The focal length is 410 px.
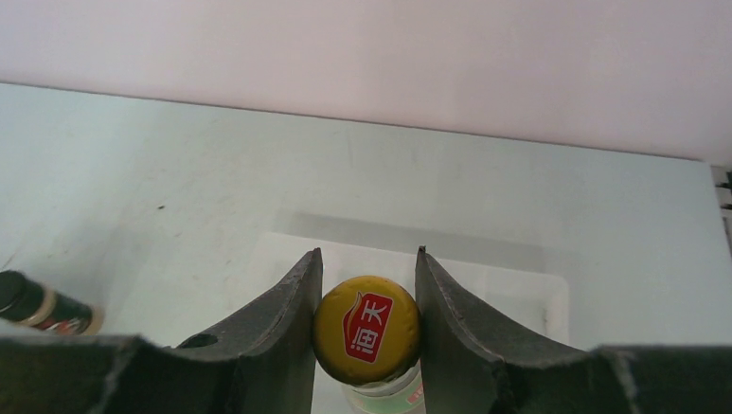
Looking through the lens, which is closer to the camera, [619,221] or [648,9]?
[648,9]

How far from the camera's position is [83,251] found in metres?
0.48

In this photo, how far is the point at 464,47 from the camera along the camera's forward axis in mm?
417

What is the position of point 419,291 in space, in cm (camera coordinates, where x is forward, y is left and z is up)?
(12.7, -1.7, -2.6)

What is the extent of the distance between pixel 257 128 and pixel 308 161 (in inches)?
3.66

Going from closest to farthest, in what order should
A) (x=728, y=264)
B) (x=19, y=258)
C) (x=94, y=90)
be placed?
(x=728, y=264)
(x=19, y=258)
(x=94, y=90)

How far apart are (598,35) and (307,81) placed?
315 mm

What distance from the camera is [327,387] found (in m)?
0.38

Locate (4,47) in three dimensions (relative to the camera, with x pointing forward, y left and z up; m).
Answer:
(0.571, 0.498, 0.219)

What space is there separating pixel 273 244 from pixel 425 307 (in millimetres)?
367

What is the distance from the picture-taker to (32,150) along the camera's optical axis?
56.2 centimetres

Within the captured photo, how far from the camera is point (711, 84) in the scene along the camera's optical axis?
1.288ft

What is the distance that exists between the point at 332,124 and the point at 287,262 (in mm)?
198

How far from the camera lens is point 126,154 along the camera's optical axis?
54.4 centimetres

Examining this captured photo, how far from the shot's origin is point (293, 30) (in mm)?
444

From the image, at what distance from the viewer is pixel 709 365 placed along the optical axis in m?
0.03

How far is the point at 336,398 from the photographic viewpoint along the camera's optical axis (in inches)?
14.60

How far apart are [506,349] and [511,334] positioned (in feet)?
0.04

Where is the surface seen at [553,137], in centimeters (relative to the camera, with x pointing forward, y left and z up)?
(49.8, -23.1, 8.5)

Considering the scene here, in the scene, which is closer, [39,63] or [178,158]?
[178,158]

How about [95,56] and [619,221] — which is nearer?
[619,221]

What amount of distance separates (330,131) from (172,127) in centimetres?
22.0

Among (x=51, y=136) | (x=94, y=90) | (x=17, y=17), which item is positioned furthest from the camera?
(x=94, y=90)
